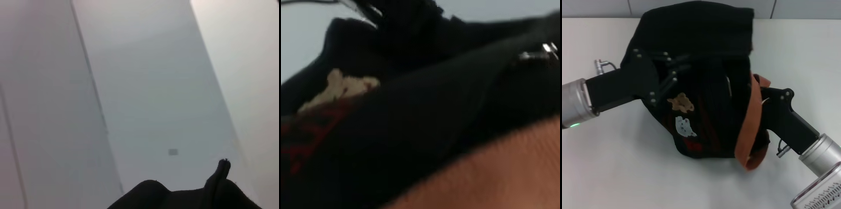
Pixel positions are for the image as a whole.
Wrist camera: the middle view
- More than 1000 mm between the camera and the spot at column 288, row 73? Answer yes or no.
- No
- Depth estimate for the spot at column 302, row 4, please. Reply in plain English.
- Somewhere near 791 mm.
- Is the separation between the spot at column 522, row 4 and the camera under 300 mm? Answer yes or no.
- No
